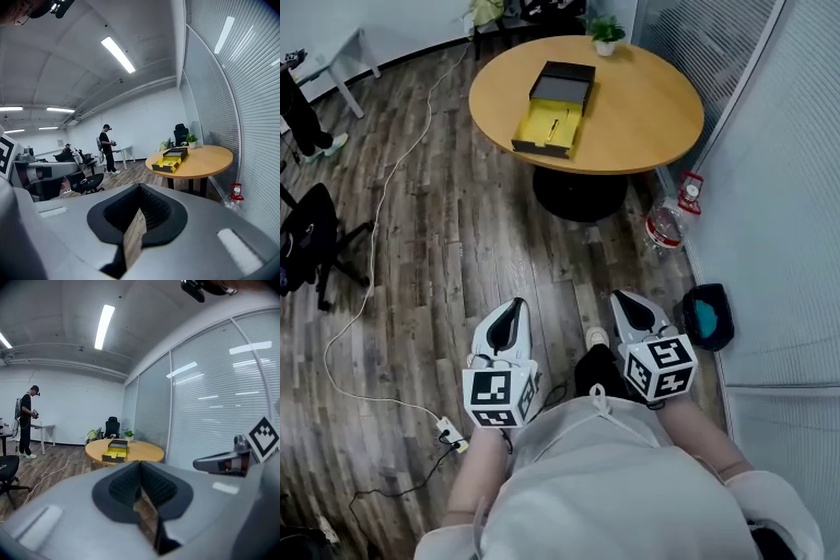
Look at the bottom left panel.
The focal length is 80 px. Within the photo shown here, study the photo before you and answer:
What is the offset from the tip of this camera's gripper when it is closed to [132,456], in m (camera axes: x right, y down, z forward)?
(-0.069, 0.310, 0.656)

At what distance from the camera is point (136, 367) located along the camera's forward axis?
7.426 feet

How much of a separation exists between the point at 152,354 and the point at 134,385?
0.990 m

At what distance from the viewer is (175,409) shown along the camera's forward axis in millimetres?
1086

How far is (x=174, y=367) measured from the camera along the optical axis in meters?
1.100

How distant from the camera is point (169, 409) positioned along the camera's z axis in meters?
1.176

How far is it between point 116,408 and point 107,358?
77.66 inches

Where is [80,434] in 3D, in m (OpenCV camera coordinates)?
(-2.105, 0.537, 2.490)

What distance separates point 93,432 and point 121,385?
213.0 cm

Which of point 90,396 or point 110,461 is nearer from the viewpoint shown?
point 110,461

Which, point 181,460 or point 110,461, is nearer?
point 110,461

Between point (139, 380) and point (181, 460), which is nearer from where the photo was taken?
point (181, 460)

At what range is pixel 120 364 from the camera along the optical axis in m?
2.856

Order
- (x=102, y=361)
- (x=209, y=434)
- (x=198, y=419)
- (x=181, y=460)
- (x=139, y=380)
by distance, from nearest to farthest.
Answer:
(x=209, y=434) → (x=198, y=419) → (x=181, y=460) → (x=139, y=380) → (x=102, y=361)

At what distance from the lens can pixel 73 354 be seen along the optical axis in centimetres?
197.3

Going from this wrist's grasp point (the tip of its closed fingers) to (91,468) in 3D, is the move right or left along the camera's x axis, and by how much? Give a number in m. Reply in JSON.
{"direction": "left", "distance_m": 1.005}

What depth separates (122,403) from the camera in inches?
127.47

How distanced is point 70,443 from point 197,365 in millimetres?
3802

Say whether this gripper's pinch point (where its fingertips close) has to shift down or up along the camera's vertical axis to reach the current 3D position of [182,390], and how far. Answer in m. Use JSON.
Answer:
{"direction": "up", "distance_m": 0.446}

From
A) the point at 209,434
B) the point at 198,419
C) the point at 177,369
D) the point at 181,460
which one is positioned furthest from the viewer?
the point at 177,369

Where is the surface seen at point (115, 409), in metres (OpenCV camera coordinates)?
(-0.944, -0.416, 3.104)

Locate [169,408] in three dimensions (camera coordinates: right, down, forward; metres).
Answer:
(0.436, -0.163, 1.165)

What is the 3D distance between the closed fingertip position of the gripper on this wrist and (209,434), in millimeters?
903

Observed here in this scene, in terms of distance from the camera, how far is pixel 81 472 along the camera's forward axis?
1.214m

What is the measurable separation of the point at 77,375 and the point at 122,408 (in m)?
2.139

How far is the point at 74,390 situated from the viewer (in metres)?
2.326

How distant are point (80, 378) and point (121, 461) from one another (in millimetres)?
3268
